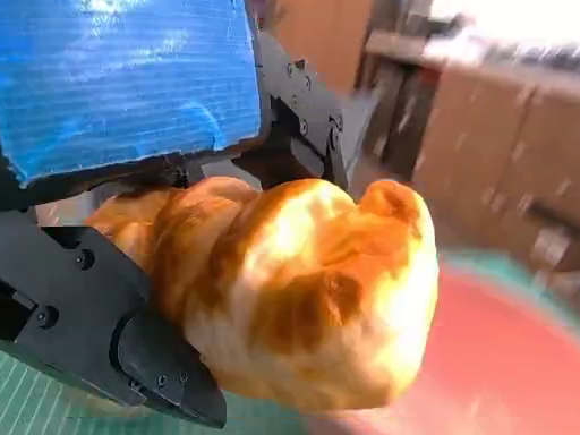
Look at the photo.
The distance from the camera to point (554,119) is 6.2 ft.
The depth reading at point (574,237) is 6.0 ft.
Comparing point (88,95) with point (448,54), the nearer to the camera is point (88,95).
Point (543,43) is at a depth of 7.2 ft.
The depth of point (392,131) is 9.4 ft.
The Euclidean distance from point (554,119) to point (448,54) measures 2.6 ft.
